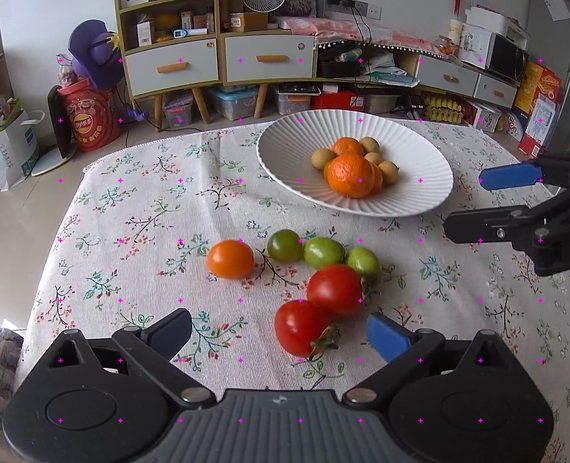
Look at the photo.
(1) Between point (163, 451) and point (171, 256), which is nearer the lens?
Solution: Point (163, 451)
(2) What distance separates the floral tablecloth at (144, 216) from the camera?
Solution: Approx. 0.263 m
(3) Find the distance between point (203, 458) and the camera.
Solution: Approx. 0.035 m
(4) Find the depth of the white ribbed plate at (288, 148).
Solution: Approx. 0.301 m
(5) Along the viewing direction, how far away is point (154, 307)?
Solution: Approx. 0.194 m
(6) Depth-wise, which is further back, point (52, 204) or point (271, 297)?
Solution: Point (52, 204)
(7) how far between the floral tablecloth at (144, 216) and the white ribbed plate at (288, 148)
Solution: Approx. 0.169 m
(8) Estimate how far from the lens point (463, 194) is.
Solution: Approx. 0.313 m
